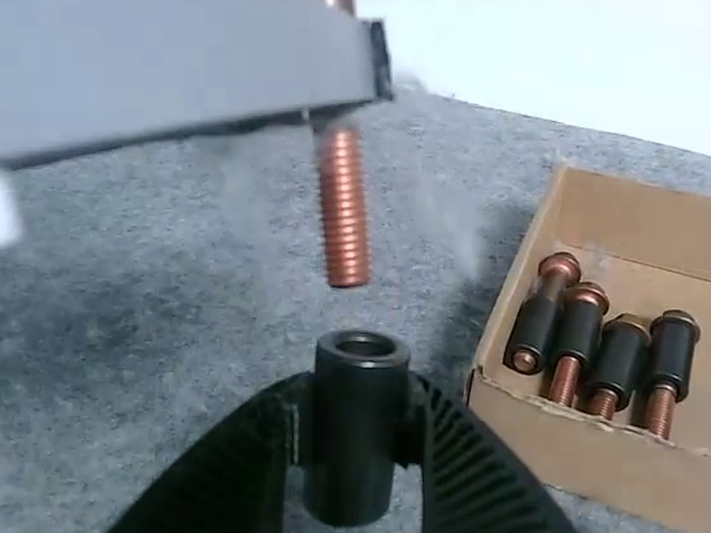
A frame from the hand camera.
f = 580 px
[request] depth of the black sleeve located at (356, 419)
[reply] 11.0 cm.
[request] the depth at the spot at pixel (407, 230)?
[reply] 34.2 cm from the camera.
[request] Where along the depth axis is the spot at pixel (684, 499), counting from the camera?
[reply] Approximately 18.0 cm.
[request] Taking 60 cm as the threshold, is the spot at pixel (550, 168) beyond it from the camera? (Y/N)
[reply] N
